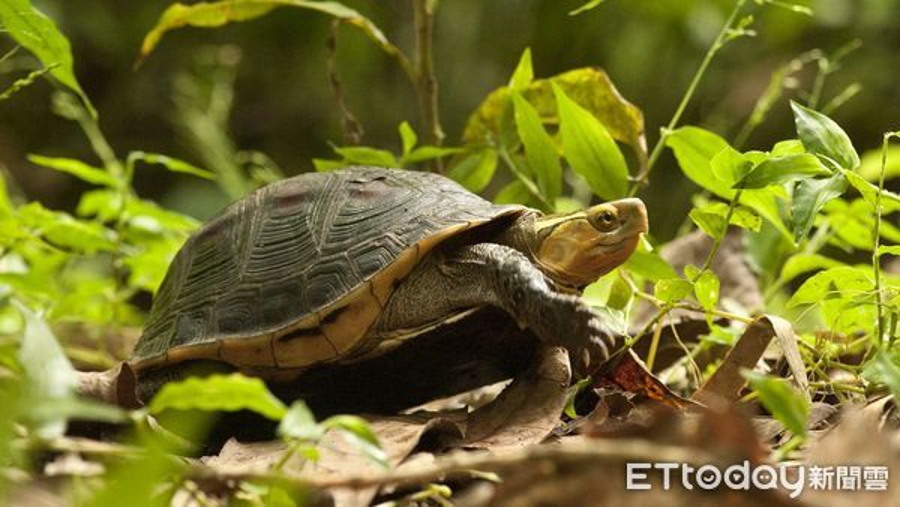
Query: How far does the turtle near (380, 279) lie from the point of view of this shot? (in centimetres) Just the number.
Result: 57.4
